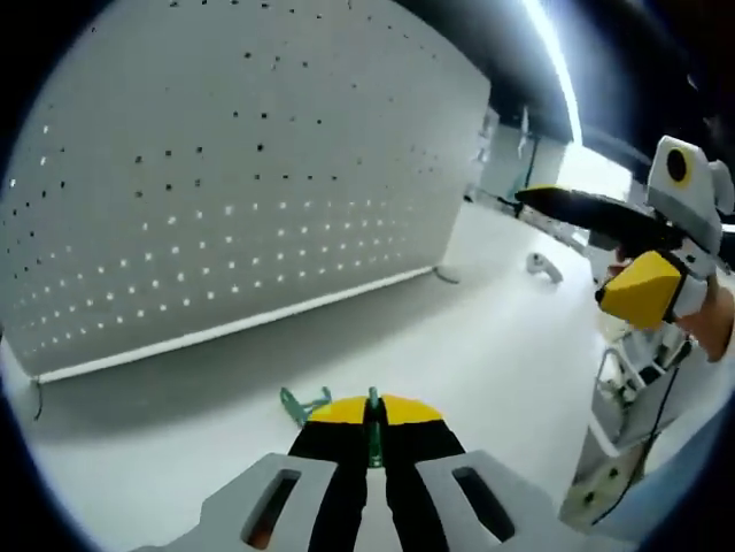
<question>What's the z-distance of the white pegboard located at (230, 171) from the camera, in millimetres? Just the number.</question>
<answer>155</answer>
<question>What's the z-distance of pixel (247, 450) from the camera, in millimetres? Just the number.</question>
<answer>131</answer>
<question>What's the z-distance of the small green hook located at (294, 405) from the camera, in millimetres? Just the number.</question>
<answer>160</answer>
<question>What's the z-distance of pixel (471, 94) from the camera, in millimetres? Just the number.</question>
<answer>270</answer>
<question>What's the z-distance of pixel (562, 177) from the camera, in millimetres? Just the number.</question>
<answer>3380</answer>
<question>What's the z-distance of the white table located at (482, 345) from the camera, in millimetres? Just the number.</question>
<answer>287</answer>
